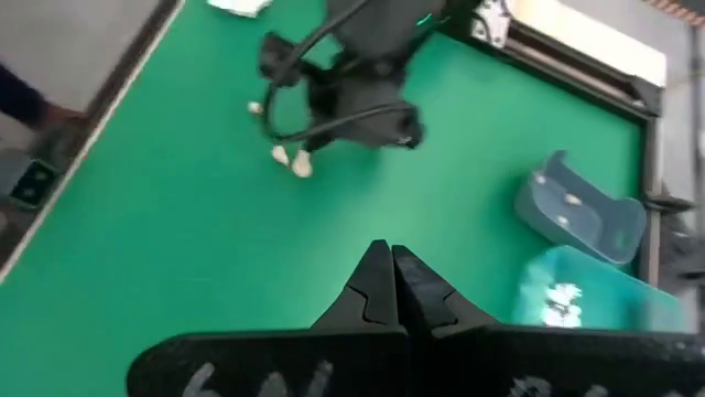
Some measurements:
Q: Give the 3D distance separating point 630,232 and point 426,50.
A: 384 mm
Q: Which one is less deep in the scene, point 45,35 or point 627,285?
A: point 627,285
Q: So how far is point 426,129 from point 627,285?
A: 332 mm
Q: Guess how far point 426,50 is from the lens.
A: 549 mm
Q: What distance separates point 630,232 from the camera?
A: 476 mm
Q: Farther one, point 589,319 or point 118,315?
A: point 589,319
